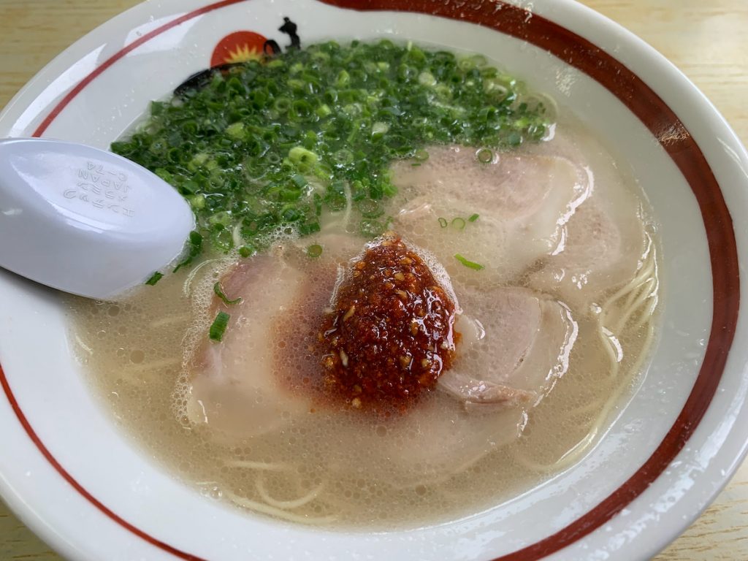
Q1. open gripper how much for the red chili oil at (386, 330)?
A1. 4cm

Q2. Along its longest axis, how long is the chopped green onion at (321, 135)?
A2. 14cm

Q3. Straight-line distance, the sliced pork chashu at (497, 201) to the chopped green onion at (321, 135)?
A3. 6cm

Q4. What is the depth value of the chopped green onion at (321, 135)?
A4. 25cm

